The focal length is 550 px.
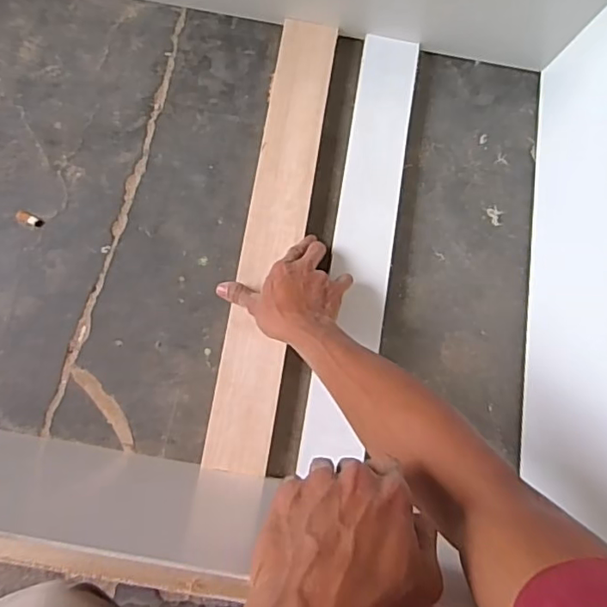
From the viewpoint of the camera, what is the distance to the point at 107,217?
0.676 m

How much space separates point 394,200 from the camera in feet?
2.296

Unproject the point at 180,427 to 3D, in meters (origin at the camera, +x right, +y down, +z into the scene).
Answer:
(-0.147, 0.142, 0.655)

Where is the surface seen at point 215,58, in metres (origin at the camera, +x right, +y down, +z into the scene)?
(-0.123, -0.336, 0.715)

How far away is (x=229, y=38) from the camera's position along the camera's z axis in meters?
0.719

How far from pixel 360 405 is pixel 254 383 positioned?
20.8 cm

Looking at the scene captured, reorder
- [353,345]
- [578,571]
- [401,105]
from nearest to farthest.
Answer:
1. [578,571]
2. [353,345]
3. [401,105]

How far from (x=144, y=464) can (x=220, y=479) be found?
0.090m

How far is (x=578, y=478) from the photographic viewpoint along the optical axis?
1.887 feet

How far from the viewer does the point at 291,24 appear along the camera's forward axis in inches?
28.03

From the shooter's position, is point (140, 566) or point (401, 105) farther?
point (401, 105)

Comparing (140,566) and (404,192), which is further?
(404,192)

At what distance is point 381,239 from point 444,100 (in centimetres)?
22.5

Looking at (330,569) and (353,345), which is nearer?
(330,569)

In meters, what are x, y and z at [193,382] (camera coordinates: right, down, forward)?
(-0.135, 0.090, 0.665)

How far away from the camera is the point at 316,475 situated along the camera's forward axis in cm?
34.4

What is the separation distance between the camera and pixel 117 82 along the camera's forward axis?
0.695 metres

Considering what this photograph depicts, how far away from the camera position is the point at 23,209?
665 millimetres

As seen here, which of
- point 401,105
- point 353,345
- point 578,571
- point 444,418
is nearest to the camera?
point 578,571

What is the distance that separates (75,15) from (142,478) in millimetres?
605

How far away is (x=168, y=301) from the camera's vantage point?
672 mm

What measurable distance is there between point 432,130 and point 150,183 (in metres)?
0.384

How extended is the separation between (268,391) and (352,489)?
32.7cm
